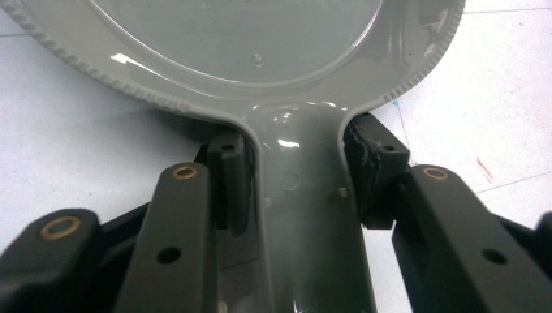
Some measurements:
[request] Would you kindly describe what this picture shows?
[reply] A black gripper holds the handle of a glossy object with a broad, rounded head and a ridged rim, above a pale surface with a few marks and seam lines.
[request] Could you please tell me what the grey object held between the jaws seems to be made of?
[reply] It seems to be made of smooth, shiny plastic.
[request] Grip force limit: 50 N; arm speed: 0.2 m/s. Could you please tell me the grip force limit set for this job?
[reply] 50 N
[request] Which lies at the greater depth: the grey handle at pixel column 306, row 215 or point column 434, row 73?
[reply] Point column 434, row 73
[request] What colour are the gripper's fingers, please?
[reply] The gripper's fingers are black.
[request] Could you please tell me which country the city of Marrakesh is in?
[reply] Marrakesh is in Morocco.
